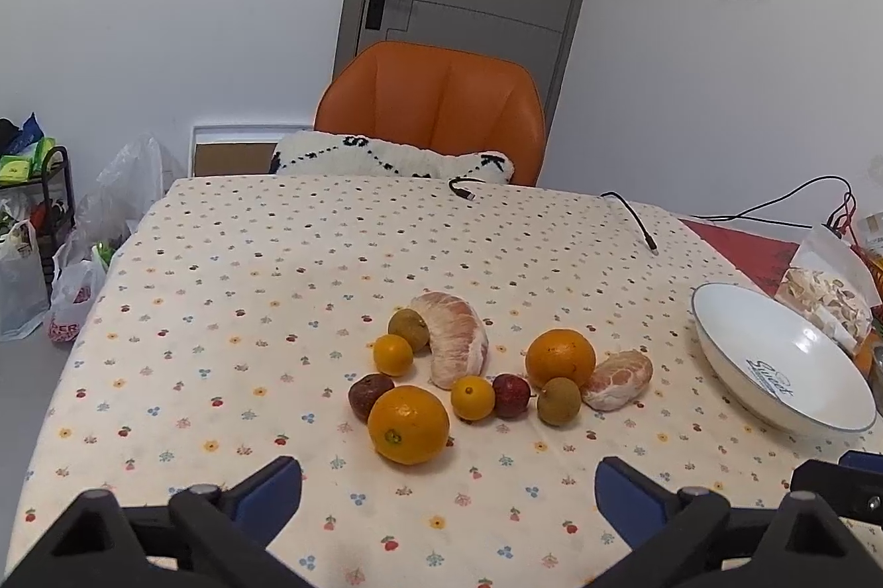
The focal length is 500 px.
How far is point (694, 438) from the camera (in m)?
0.304
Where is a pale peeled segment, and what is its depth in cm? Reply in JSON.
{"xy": [457, 332], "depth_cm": 32.2}
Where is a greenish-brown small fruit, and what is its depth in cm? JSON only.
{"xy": [560, 398], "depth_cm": 28.1}
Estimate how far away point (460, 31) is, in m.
1.535
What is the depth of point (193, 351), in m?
0.281
